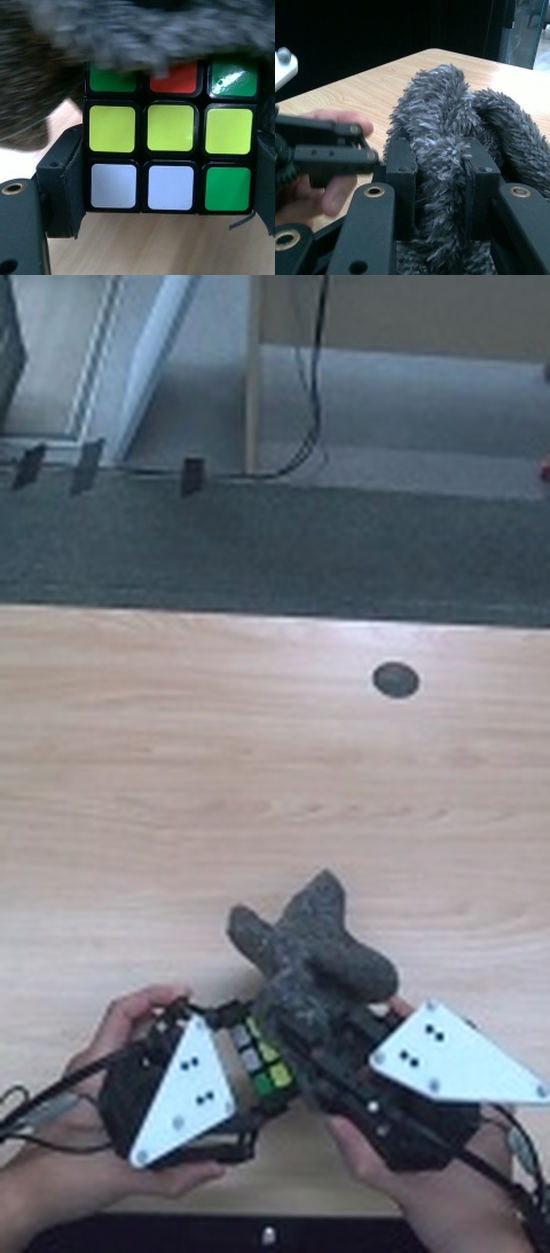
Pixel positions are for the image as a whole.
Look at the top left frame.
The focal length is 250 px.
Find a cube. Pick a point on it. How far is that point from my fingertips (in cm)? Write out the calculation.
Where the fingertips would meet: pixel (160, 141), depth ≈ 11.2 cm
Cube: pixel (171, 166), depth ≈ 8.5 cm
Ahead = object depth - fingertip depth = 8.5 - 11.2 = -2.7 cm
Right of the fingertips ≈ 0.1 cm
Down from the fingertips ≈ 0.8 cm
Straight-line distance = √(ahead² + right² + down²) = √((-2.7)² + 0.1² + 0.8²) = 2.8 cm
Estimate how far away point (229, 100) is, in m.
0.08
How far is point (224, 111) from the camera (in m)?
0.08
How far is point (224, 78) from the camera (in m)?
0.08
